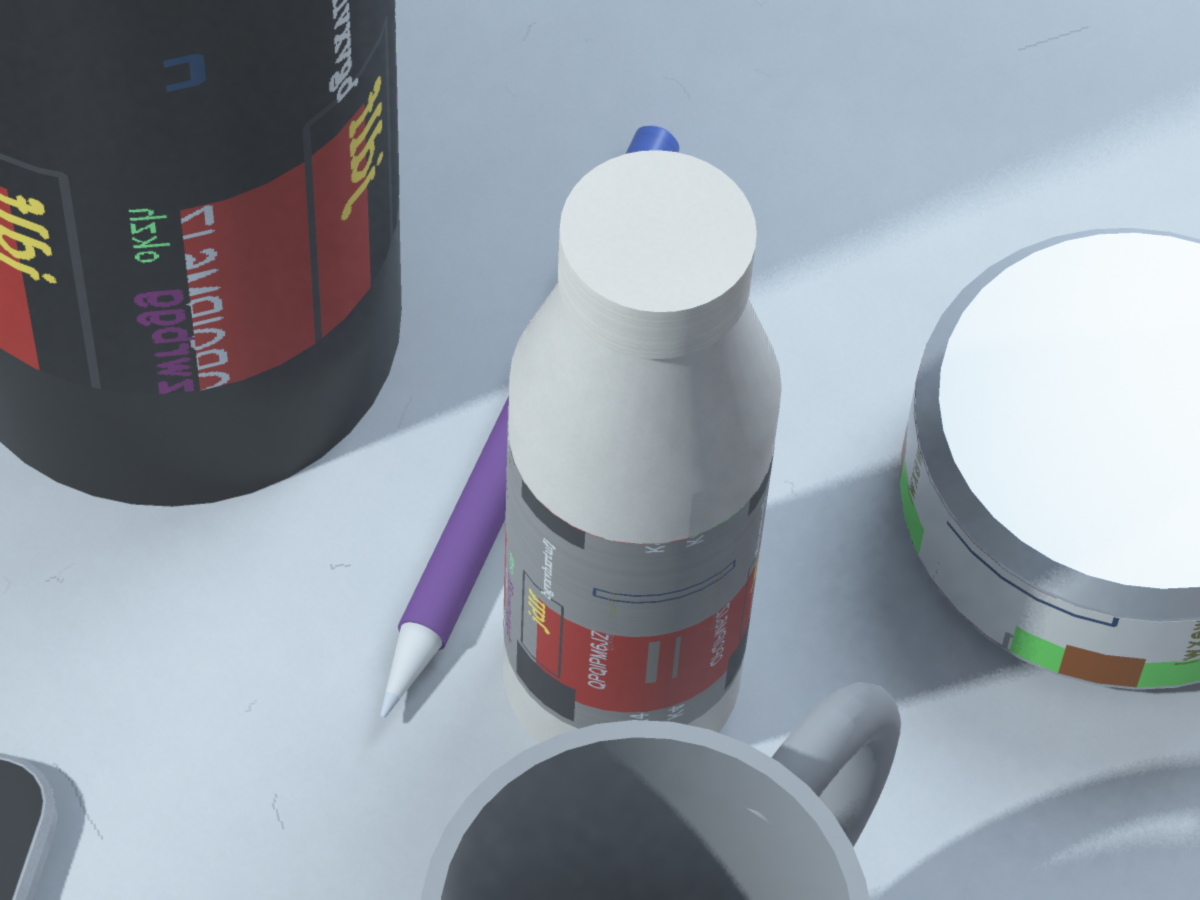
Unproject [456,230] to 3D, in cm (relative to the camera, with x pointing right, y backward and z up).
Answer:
(-2.9, -72.4, 4.4)

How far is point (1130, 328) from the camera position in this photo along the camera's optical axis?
67.5cm

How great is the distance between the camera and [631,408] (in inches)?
22.29

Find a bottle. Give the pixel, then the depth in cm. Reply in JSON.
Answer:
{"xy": [638, 456], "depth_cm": 57.2}

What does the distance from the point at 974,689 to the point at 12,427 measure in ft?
0.61

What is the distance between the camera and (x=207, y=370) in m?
0.65

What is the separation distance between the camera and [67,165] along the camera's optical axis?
1.956ft

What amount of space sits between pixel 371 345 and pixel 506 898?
0.432ft

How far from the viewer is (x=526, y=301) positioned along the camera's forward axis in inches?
28.17

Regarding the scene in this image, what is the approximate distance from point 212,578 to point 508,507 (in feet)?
0.29

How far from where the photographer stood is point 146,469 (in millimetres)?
677

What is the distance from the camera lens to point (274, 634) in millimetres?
675

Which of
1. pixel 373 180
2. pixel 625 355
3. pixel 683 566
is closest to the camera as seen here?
pixel 625 355

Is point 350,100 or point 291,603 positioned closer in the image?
point 350,100

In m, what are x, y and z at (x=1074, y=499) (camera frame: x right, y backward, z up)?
(0.086, -0.655, -0.009)

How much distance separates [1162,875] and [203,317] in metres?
0.20

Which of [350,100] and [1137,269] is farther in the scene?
[1137,269]

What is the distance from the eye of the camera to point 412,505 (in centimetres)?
69.0
